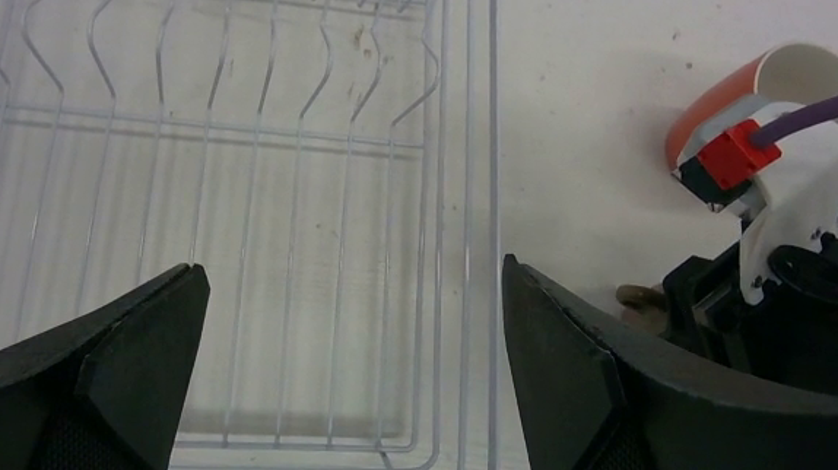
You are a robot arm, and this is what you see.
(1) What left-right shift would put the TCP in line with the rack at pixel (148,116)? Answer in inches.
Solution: 5.7 inches left
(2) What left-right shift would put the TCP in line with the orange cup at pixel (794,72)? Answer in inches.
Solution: 10.8 inches right
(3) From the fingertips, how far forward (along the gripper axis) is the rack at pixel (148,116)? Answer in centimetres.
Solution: 21.8 centimetres
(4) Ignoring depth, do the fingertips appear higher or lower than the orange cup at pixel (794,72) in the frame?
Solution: lower
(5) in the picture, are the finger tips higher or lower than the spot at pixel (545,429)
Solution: higher
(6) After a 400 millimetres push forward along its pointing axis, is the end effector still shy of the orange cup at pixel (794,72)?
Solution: no
